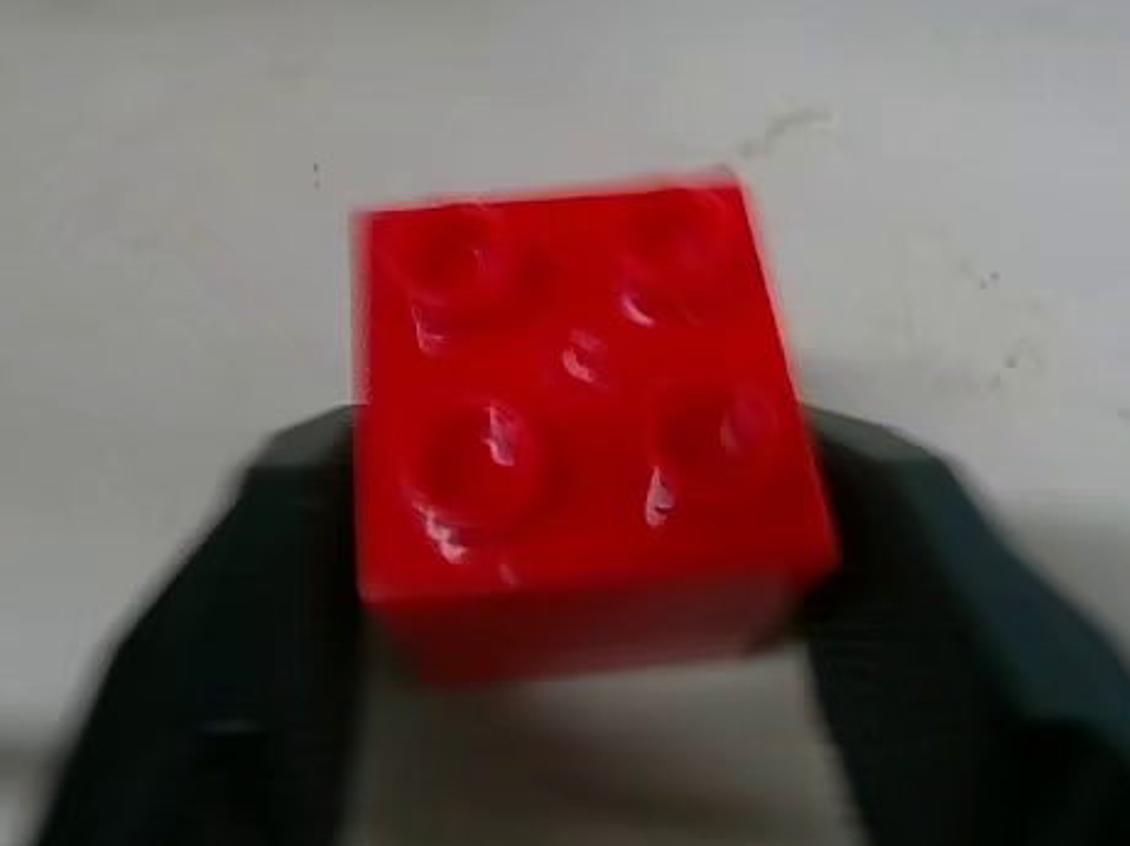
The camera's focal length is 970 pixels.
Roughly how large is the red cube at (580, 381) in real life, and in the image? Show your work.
True span: about 4.2 cm
Edges: (563, 194), (608, 668)
Span in the image = sqrt((608 - 563)^2 + (668 - 194)^2) = 476 px
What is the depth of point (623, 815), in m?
0.085
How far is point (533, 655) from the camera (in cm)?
8.4
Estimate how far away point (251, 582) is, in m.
0.073
